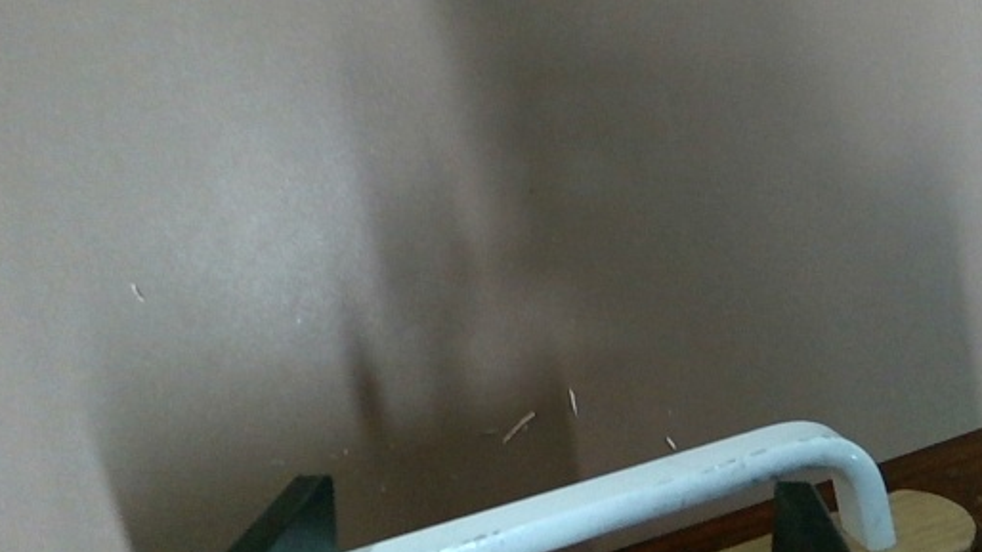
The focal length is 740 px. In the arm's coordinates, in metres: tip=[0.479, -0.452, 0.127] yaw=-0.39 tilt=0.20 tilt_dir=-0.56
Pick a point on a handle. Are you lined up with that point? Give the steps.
Handle: pixel (618, 501)
Where the gripper would land: (557, 500)
Offset right in the picture ≈ 0.011 m
Offset up in the picture ≈ 0.005 m
Picture right, in the arm's axes = (cos(yaw), sin(yaw)) = (cos(-0.39), sin(-0.39)) = (0.925, -0.380)
Picture up, in the arm's axes = (-sin(yaw), cos(yaw)) = (0.380, 0.925)
Move = offset right × picture right + offset up × picture up = 0.011 × (0.925, -0.380) + 0.005 × (0.380, 0.925) = (0.012, 0.000) m
Goal = tip + move = (0.479, -0.452) + (0.012, 0.000) = (0.491, -0.452) m
Length of the move = √(0.012² + 0.000²) = 0.012 m
Lined up (within 0.02 m)? 0.012 < 0.02, so yes
